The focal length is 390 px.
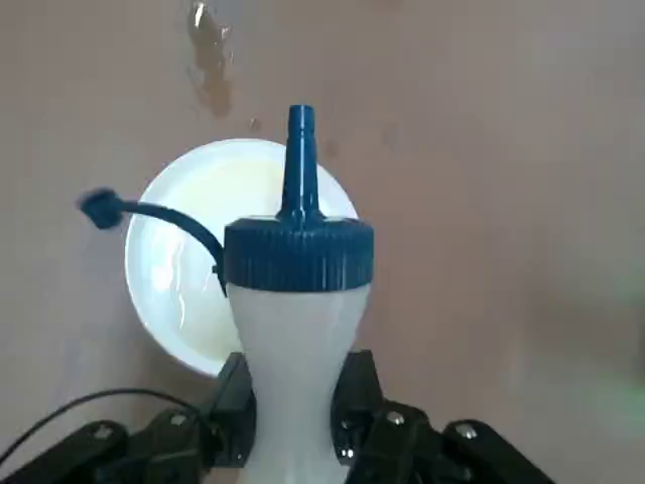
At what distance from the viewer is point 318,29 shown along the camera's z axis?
36.9cm

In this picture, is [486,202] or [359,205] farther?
[486,202]

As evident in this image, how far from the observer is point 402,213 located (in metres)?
0.377

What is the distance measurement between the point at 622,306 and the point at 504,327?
0.648ft

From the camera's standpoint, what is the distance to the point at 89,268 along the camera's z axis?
273 mm

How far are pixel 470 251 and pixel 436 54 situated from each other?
21.6 cm

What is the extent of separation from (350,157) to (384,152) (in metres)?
0.038

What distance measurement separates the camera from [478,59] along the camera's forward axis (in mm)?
443

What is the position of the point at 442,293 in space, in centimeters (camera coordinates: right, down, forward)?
(11.5, 4.7, 38.2)

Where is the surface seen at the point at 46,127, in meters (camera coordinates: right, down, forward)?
(-0.198, -0.084, 0.274)

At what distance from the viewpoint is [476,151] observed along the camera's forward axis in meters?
0.423

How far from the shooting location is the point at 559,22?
0.508 m

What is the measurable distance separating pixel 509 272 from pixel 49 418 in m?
0.421

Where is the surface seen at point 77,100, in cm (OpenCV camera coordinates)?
(-18.3, -10.7, 28.4)

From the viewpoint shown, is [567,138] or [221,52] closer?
[221,52]

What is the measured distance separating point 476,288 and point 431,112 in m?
0.189

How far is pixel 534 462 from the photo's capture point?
39.9cm

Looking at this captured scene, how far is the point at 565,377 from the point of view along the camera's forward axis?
0.429 metres

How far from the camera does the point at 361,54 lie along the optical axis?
0.383 m

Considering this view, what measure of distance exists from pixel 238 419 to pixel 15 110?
28.8cm

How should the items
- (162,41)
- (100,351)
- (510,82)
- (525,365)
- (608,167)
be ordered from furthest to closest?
(608,167) → (510,82) → (525,365) → (162,41) → (100,351)

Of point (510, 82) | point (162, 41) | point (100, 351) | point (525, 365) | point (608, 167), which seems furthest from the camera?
point (608, 167)

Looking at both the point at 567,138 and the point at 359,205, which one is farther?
the point at 567,138
